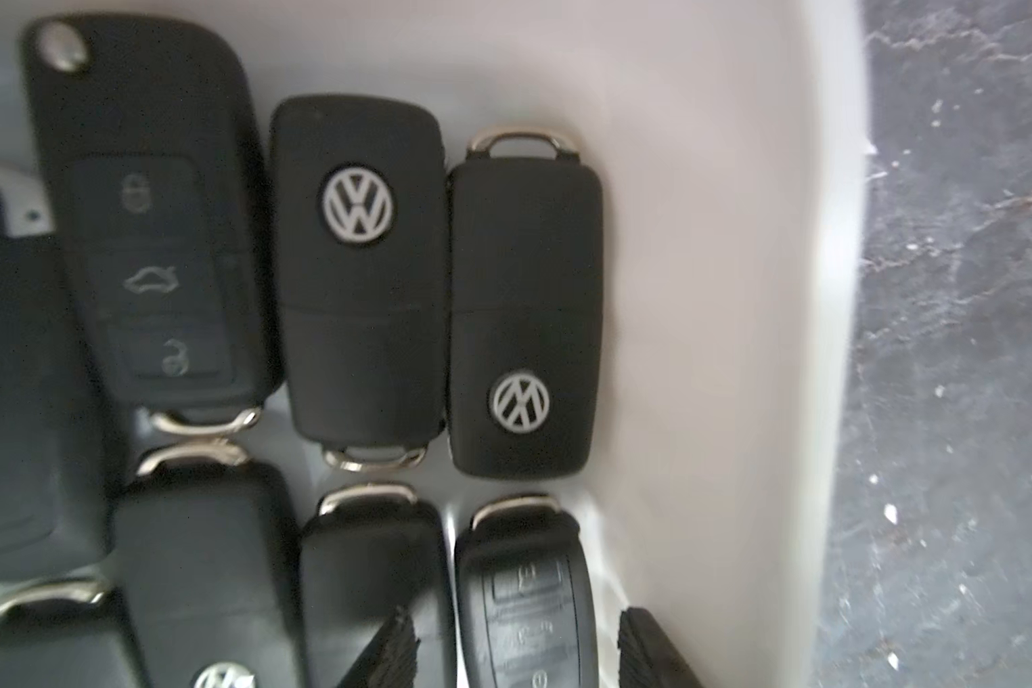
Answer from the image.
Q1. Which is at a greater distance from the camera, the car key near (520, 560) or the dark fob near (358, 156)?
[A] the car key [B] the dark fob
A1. [A]

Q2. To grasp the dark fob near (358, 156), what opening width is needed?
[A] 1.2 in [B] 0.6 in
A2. [A]

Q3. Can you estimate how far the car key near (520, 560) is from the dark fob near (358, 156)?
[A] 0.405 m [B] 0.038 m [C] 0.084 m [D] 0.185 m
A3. [C]

